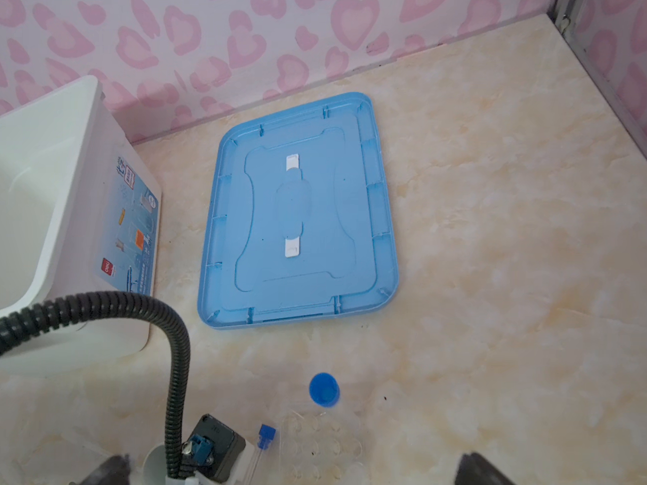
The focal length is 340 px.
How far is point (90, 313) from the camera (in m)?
0.121
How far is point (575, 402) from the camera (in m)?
0.280
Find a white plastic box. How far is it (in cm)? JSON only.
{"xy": [39, 221], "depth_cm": 53.6}
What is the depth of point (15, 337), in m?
0.107
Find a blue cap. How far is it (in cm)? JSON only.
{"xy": [326, 392], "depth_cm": 18.4}
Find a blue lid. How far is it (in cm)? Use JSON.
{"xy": [299, 257], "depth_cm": 41.8}
